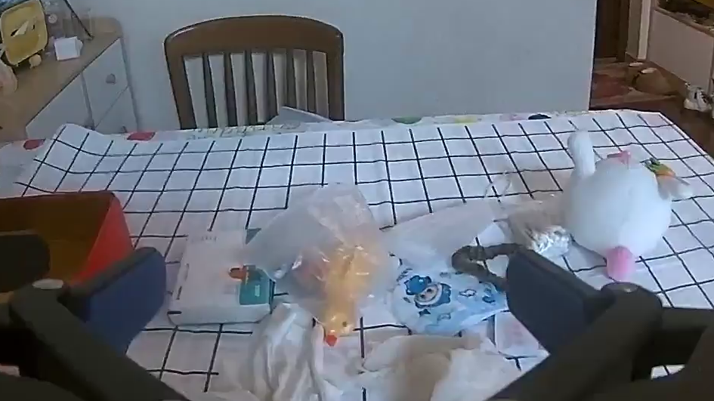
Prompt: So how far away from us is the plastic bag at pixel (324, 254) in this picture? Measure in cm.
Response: 45.9

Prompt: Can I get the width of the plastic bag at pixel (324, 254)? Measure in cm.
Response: 10.5

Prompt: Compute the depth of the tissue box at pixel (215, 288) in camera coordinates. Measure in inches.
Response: 18.0

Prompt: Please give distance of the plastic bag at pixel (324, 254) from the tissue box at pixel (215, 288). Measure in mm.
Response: 98

